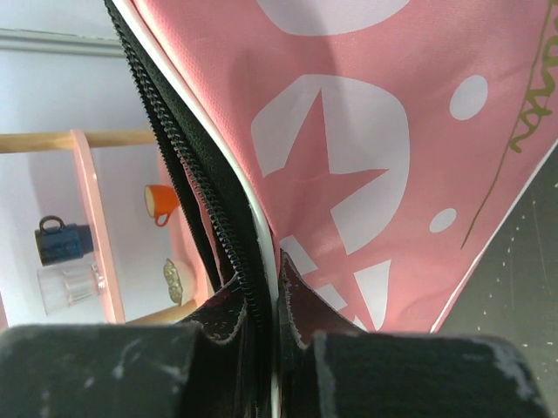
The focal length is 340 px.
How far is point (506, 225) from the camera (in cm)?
23.2
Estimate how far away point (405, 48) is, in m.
0.171
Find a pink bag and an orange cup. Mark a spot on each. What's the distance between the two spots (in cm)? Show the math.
Pink bag: pixel (382, 130), depth ≈ 18.5 cm
Orange cup: pixel (161, 199), depth ≈ 65.6 cm
Offset in the image plane ≈ 28.2 cm
Depth offset = 65.6 − 18.5 = 47.1 cm
Straight-line distance = √(offset in the image plane² + depth offset²) = √(28.2² + 47.1²) = 54.9 cm
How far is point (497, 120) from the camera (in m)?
0.201
